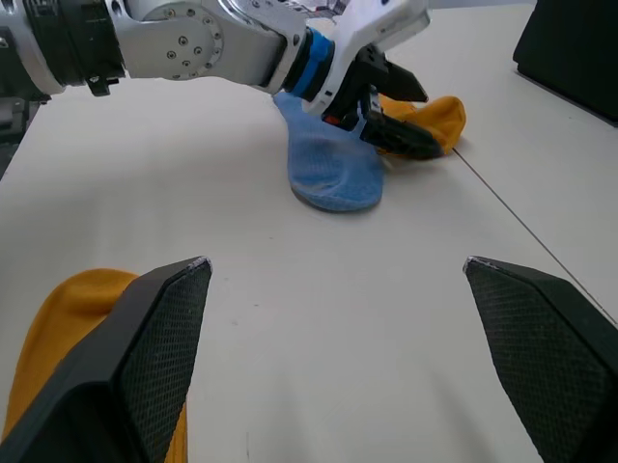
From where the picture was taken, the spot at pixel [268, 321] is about 216 millimeters away.
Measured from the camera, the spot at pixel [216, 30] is 238 millimeters away.
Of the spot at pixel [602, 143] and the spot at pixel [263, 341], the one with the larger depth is the spot at pixel [602, 143].
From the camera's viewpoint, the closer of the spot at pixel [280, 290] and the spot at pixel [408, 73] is the spot at pixel [280, 290].
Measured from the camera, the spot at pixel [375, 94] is 286 millimeters away.
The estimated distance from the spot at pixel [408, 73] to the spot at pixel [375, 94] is 46 millimeters.
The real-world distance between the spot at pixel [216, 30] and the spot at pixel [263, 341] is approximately 194 millimeters.
